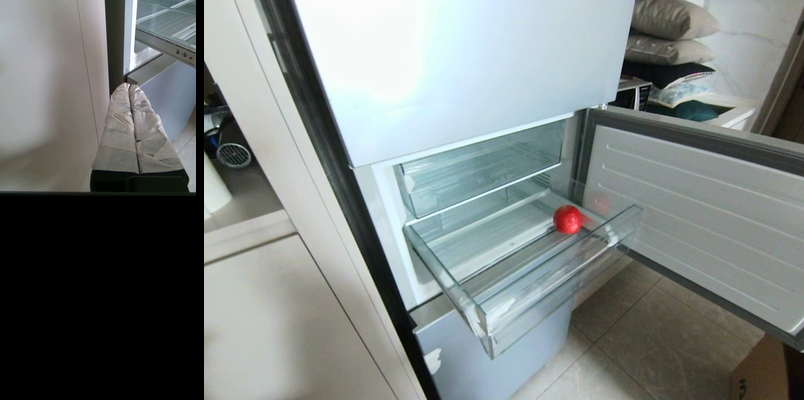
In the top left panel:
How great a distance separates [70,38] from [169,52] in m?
0.250

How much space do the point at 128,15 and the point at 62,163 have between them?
47.8 centimetres

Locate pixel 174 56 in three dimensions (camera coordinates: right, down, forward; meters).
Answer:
(0.190, -0.105, 0.435)

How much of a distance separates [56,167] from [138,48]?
1.454 ft

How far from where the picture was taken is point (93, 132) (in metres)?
0.611

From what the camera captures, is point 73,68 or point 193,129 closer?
point 73,68

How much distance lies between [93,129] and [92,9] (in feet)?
1.212

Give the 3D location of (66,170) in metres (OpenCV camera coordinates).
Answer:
(-0.109, 0.253, 0.629)

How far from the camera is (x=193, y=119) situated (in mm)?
1314

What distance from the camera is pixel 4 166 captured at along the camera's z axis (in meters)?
0.432

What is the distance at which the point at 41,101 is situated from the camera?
0.399 meters

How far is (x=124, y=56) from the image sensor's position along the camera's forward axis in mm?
475

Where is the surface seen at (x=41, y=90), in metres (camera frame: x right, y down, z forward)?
(-0.119, -0.015, 0.385)

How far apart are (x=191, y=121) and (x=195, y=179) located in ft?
1.453

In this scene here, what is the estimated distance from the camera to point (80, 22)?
0.357 metres

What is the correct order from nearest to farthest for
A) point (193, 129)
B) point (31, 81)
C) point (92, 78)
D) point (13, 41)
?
point (13, 41), point (31, 81), point (92, 78), point (193, 129)

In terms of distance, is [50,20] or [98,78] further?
[98,78]

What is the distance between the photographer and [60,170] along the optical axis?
0.600 m

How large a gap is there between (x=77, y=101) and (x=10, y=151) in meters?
0.192

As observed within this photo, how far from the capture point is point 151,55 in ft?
1.829

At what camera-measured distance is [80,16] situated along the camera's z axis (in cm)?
34.9

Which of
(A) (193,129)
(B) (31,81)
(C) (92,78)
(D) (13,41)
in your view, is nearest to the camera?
(D) (13,41)

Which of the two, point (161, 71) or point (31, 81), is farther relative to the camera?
point (161, 71)
